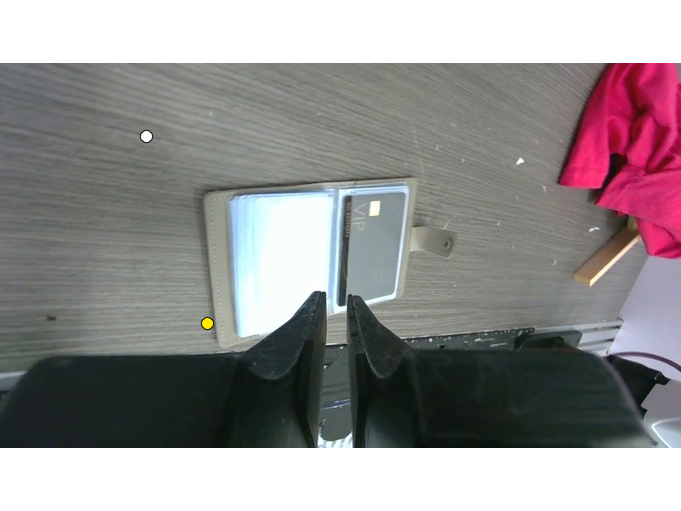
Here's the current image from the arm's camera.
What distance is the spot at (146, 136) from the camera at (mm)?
170 millimetres

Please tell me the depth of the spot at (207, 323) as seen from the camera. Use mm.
224 millimetres

